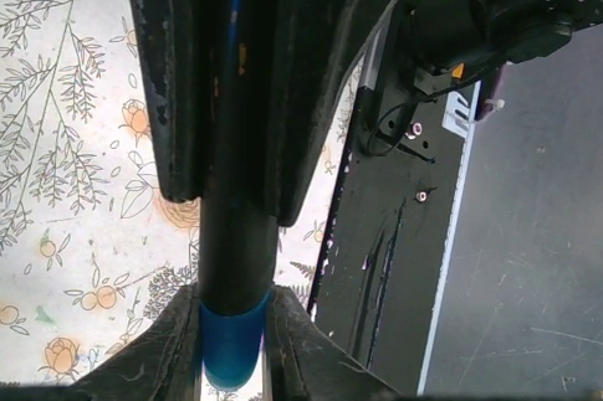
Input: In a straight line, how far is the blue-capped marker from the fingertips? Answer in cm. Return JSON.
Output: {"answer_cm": 2.7}
